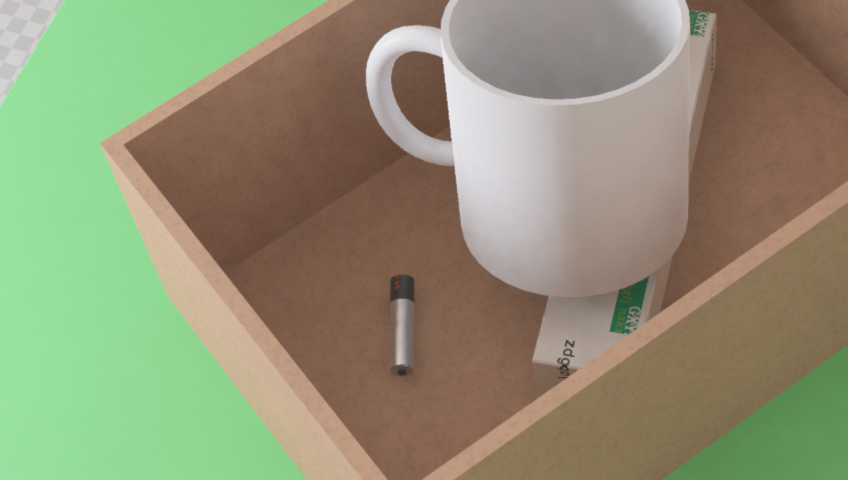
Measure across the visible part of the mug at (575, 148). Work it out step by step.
Actual size ≈ 11.8 cm
Edge pixels: (402, 148), (688, 148)
Size in pixels = 688 - 402 = 286 px
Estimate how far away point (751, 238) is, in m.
0.829
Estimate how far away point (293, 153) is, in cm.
81.9
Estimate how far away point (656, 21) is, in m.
0.748
